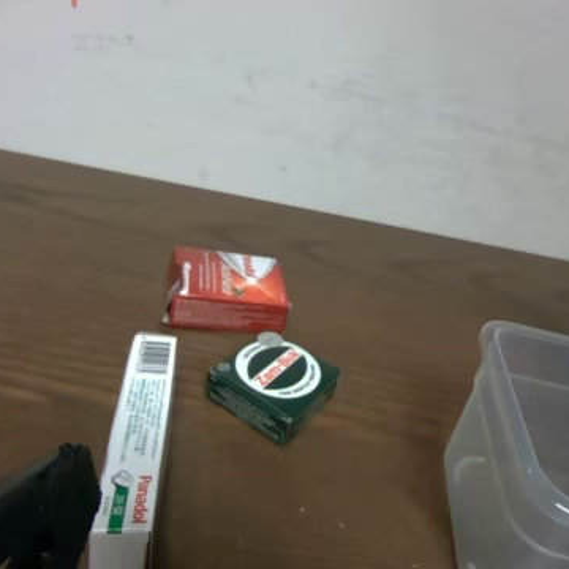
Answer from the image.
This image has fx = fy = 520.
Of the red box seen at (226, 286) and the dark green box seen at (272, 384), which is nearer to your fingertips?
dark green box
How far is the white Panadol box seen at (136, 449) displaced sideways from the gripper fingers (m)? Just the number. Count right as positive.
-0.084
Tell me the along-axis distance from the gripper's tips to the white Panadol box seen at (136, 449). (in m) Just the number.
0.100
